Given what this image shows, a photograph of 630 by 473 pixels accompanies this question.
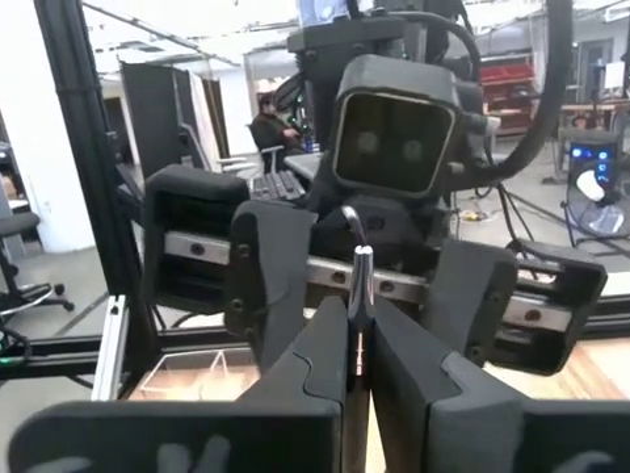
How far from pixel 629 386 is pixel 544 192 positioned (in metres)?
4.011

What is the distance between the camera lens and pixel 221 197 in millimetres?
176

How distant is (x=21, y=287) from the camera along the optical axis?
3.089m

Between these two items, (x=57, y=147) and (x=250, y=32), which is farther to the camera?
(x=250, y=32)

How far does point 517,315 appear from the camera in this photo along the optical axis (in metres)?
0.164

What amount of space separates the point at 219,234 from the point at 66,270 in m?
3.868

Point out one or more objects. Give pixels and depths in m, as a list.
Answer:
- upright makeup brush [361,284]: 0.100 m

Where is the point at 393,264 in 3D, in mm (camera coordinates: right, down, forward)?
(30, 11, 165)

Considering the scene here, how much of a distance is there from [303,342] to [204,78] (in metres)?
4.612

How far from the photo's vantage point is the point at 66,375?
1.809 ft

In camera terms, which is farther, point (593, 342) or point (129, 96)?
point (129, 96)

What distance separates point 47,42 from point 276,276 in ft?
1.402

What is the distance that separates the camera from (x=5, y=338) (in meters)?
0.582

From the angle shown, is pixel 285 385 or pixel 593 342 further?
pixel 593 342

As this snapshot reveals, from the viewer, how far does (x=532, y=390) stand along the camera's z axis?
43.1 cm

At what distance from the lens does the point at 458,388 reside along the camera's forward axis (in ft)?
0.203

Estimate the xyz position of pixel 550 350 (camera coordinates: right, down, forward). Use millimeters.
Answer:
(93, 45, 168)

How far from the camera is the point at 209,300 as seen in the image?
18.0 centimetres
